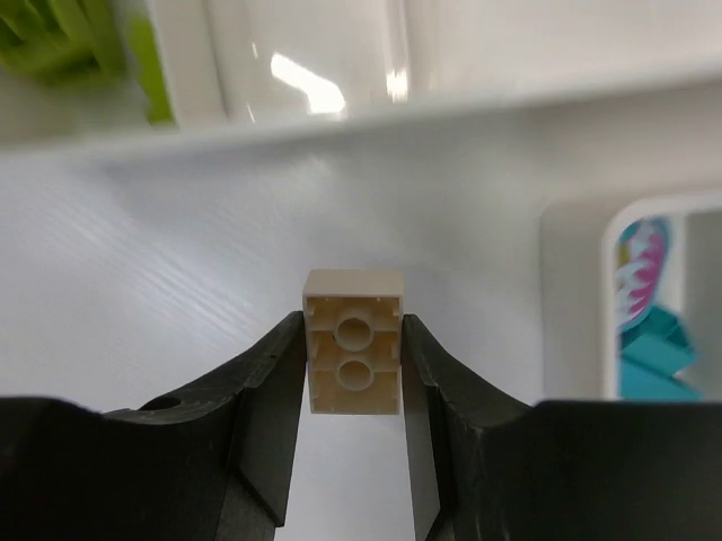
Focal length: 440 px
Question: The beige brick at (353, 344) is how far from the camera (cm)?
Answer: 14.1 centimetres

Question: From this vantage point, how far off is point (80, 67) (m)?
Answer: 0.190 metres

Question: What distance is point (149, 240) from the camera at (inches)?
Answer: 9.0 inches

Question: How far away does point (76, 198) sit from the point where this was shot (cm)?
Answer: 22.2 centimetres

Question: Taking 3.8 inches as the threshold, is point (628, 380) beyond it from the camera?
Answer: yes

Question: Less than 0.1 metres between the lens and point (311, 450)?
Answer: no

